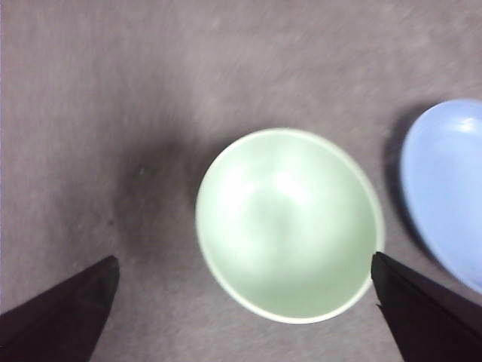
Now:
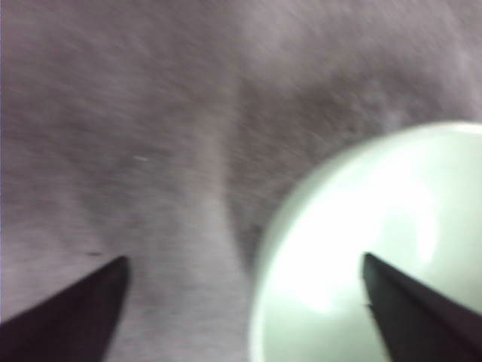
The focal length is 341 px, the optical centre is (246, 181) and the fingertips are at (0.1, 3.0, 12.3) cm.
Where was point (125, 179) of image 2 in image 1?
[131, 182]
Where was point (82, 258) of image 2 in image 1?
[104, 225]
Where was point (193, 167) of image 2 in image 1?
[170, 177]
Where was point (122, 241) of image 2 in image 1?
[127, 215]
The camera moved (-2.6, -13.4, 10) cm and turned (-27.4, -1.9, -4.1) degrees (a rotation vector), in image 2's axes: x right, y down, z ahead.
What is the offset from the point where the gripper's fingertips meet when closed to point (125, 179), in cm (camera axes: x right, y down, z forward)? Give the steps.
Match in image 1: (131, 182)
Lens distortion: small
Without the rotation = (131, 182) rotated by (27.4, 1.9, 4.1) degrees = (136, -3)
Shift in y = -3 - 179 = -182 px
Pixels from centre = -3 - 181 = -184 px
Depth = (focal length * move down - pixels from centre * move ahead) / shift = (341 * (-13.4) - (-184) * 10) / (-182) = (-4569.4 - (-1840)) / (-182) = -2729.4 / (-182) = 15.0 cm
Right of the camera = (x - centre x) * depth / focal length = (125 - 246) * 15.0 / 341 = -5.3 cm
Down from the camera = (y - centre y) * depth / focal length = (179 - 181) * 15.0 / 341 = -0.1 cm
From the fingertips = (right, down, depth) - fingertips = (-5.3, -0.1, 15.0) - (0.1, 3.0, 12.3) = (-5.4, -3.1, 2.7) cm
If I closed now, would that point be between the fingertips? no
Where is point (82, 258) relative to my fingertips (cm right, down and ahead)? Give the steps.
Match in image 1: (104, 225)
Lens distortion: small
Without the rotation = (104, 225) rotated by (27.4, 1.9, 4.1) degrees = (112, 46)
Shift in y = 46 - 258 = -212 px
Pixels from centre = 46 - 181 = -135 px
Depth = (focal length * move down - pixels from centre * move ahead) / shift = (341 * (-13.4) - (-135) * 10) / (-212) = (-4569.4 - (-1350)) / (-212) = -3219.4 / (-212) = 15.2 cm
Right of the camera = (x - centre x) * depth / focal length = (82 - 246) * 15.2 / 341 = -7.3 cm
Down from the camera = (y - centre y) * depth / focal length = (258 - 181) * 15.2 / 341 = 3.4 cm
From the fingertips = (right, down, depth) - fingertips = (-7.3, 3.4, 15.2) - (0.1, 3.0, 12.3) = (-7.4, 0.4, 2.9) cm
If I closed now, would that point be between the fingertips? no
